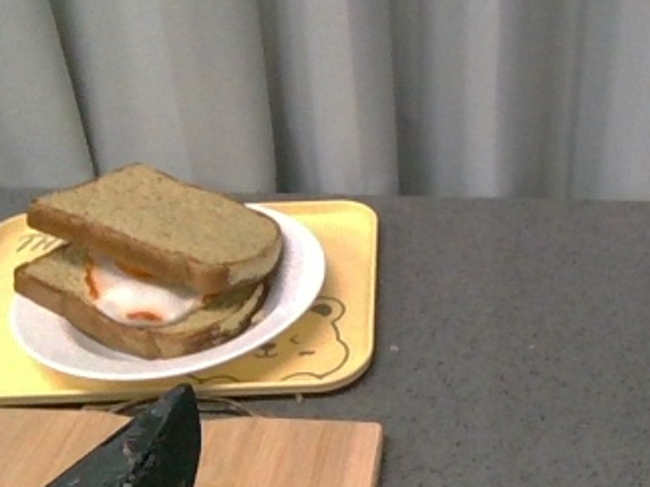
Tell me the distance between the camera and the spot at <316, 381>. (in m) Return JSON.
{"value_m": 0.504}
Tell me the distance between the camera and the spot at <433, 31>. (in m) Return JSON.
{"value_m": 0.677}
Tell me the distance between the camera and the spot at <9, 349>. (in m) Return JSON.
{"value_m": 0.574}
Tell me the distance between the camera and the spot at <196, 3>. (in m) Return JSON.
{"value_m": 0.654}
